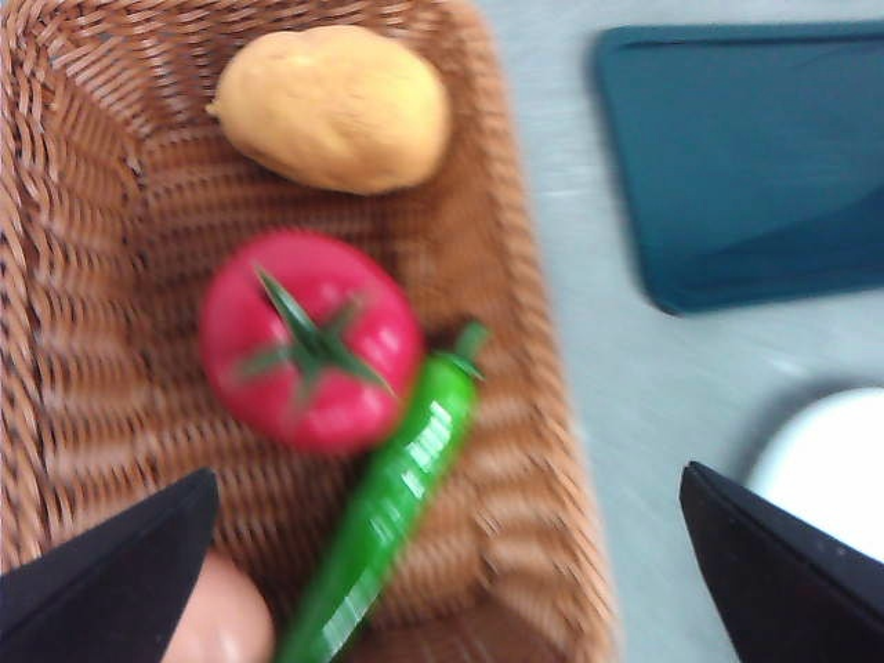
Prompt: So, the tomato @ [311, 341] or the small pale brown egg, which would you say is farther from the gripper's fingertips? Answer in JSON.
Response: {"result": "small pale brown egg"}

Prompt: I'm trying to figure out the layout here. Is the basket @ [97, 264] on the left or the right of the yellow-orange potato in the photo? Answer in JSON.
Response: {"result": "left"}

Prompt: In the camera image, which side of the green chili pepper is the hand on: right or left? Answer in JSON.
Response: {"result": "right"}

Prompt: in the picture, is the tomato @ [311, 341] down or up relative to the green chili pepper? Answer in JSON.
Response: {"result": "up"}

